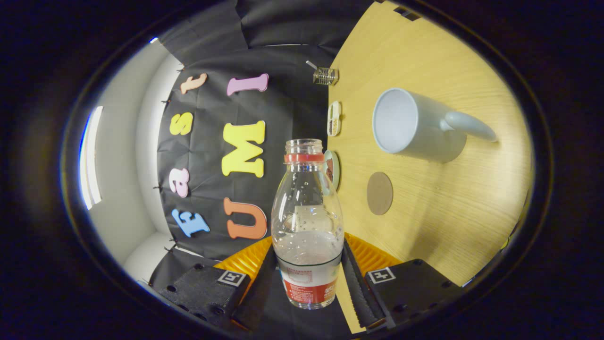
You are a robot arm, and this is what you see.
(1) Is the spot at x=435, y=145 out past 6 cm from the camera? Return a boolean.
Solution: True
(2) In the actual world, the round brown coaster @ x=380, y=193 is how far from the pale mug @ x=415, y=125 (cm)?
Solution: 21.3
(3) What's the difference between how far the spot at x=344, y=135 is and how far the round brown coaster @ x=380, y=193 is from the camera (cm)?
Solution: 21.1
(4) Which one is closer up, the pale mug @ x=415, y=125 or the spot at x=180, y=143?
Solution: pale mug @ x=415, y=125
(5) What's the distance to the spot at x=279, y=78 from the camera position (cm)?
Solution: 75.7
(6) Guess how far the spot at x=419, y=203 is from the lens. Measure in cm.
Solution: 16.8
(7) how far away is the spot at x=430, y=229 from the camera in this shot
Measure in cm.
Solution: 13.7
